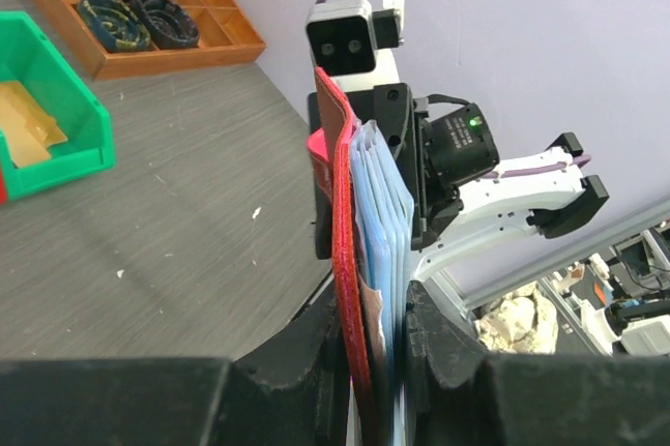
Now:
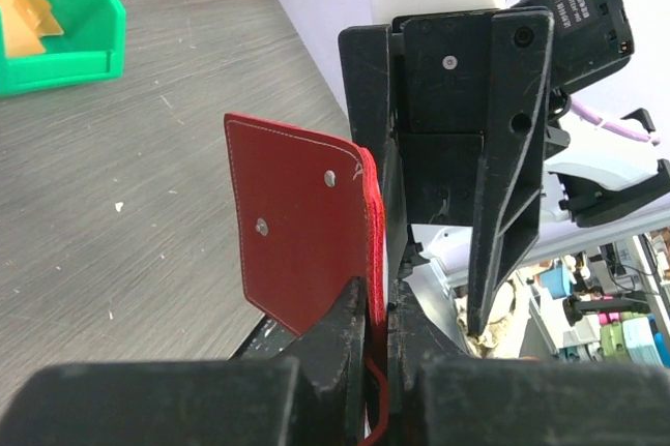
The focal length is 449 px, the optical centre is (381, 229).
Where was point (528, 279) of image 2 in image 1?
[565, 293]
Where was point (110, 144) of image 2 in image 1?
[110, 222]
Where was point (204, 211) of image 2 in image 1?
[199, 268]
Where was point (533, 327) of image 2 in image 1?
[578, 341]
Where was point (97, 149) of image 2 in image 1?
[100, 228]
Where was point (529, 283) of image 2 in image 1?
[566, 296]
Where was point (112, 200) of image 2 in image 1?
[114, 268]
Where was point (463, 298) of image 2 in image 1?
[482, 318]
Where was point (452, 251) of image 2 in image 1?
[464, 275]
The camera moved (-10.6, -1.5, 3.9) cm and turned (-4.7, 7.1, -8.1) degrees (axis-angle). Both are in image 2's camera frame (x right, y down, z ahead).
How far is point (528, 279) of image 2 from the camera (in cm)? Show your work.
In image 1: (565, 293)
Lens distortion: small
Without the rotation = (565, 293) rotated by (4.7, -7.1, 8.1) degrees = (494, 274)
Parallax in x = 494 - 528 = -34 px
Pixels from centre = 494 - 381 = 113 px
Depth = (focal length × move right - pixels from centre × move ahead) / parallax = (449 × (-10.6) - 113 × 3.9) / (-34) = (-4759.4 - 440.7) / (-34) = -5200.1 / (-34) = 152.9 cm
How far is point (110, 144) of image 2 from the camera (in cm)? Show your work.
In image 1: (110, 222)
Lens distortion: small
Without the rotation = (110, 222) rotated by (4.7, -7.1, 8.1) degrees = (32, 137)
Parallax in x = 32 - 110 = -78 px
Pixels from centre = 32 - 381 = -349 px
Depth = (focal length × move right - pixels from centre × move ahead) / parallax = (449 × (-10.6) - (-349) × 3.9) / (-78) = (-4759.4 - (-1361.1)) / (-78) = -3398.3 / (-78) = 43.6 cm
